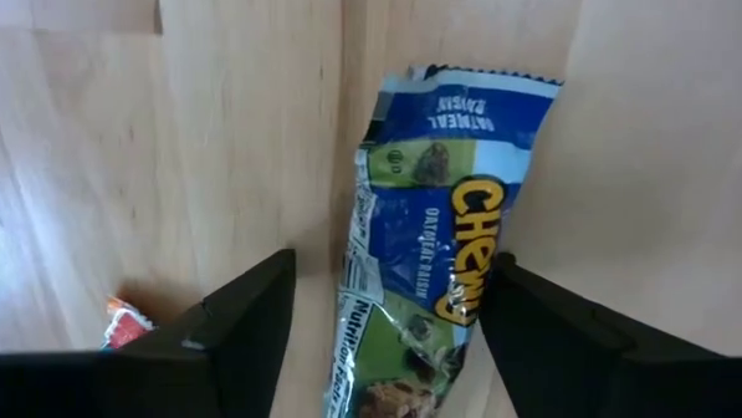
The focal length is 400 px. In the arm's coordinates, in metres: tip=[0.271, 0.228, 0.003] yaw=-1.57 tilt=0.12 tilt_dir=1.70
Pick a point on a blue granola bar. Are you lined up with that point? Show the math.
Blue granola bar: pixel (438, 238)
Going straight down, the gripper lands at: (385, 268)
Error right in the picture ≈ 0.011 m
Error up in the picture ≈ 0.021 m
Picture right, in the arm's axes = (cos(yaw), sin(yaw)) = (cos(-1.57), sin(-1.57)) = (0.001, -1.000)
Picture up, in the arm's axes = (-sin(yaw), cos(yaw)) = (1.000, 0.001)
Move = error right · picture right + error up · picture up = 0.011 · (0.001, -1.000) + 0.021 · (1.000, 0.001) = (0.021, -0.011) m
Goal = tip + move = (0.271, 0.228) + (0.021, -0.011) = (0.292, 0.217) m
Length of the move = √(0.021² + (-0.011)²) = 0.024 m
Lined up (within 0.02 m)? 0.024 ≥ 0.02, so no
